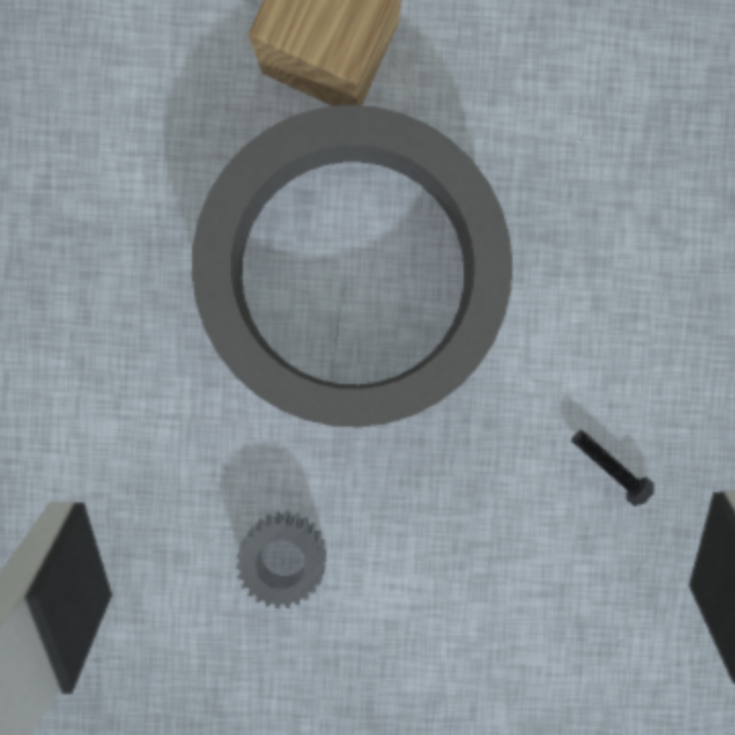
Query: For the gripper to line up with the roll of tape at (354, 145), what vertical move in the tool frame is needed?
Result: Up: 3.1 centimetres.
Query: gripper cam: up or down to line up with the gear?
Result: Down.
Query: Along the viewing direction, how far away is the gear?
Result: 25.1 centimetres.
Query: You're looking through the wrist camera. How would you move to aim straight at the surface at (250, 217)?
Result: Left: 4.7 centimetres / up: 0.8 centimetres.
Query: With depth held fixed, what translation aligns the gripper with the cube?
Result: Left: 2.0 centimetres / up: 6.0 centimetres.
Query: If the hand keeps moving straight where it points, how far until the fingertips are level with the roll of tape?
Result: 14.0 centimetres.
